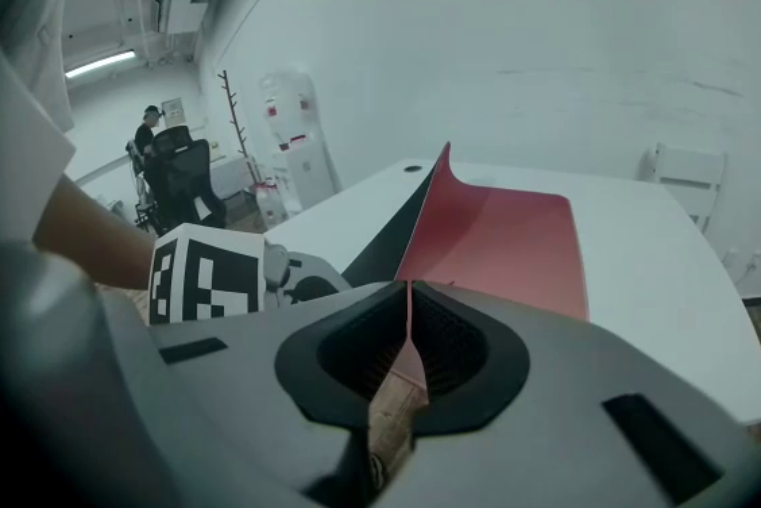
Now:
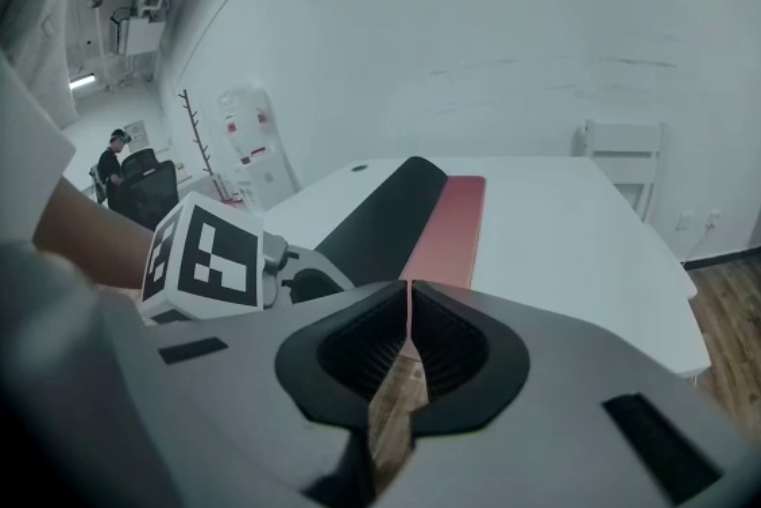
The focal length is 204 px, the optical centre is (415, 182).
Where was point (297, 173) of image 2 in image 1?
[336, 165]
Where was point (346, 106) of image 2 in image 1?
[398, 99]
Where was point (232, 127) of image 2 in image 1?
[272, 111]
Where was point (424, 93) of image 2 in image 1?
[488, 94]
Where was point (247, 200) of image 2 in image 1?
[281, 187]
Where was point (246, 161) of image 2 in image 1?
[284, 147]
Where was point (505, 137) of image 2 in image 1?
[571, 151]
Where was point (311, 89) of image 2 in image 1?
[360, 79]
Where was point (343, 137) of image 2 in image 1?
[391, 132]
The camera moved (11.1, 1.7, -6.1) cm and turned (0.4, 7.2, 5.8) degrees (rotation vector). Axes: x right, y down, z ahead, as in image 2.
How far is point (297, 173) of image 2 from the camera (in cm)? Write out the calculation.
Match in image 1: (336, 165)
Lens distortion: too large to triangulate
Depth ~ 125.4 cm
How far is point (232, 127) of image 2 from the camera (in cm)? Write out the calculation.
Match in image 1: (272, 111)
Lens distortion: too large to triangulate
Depth ~ 96.6 cm
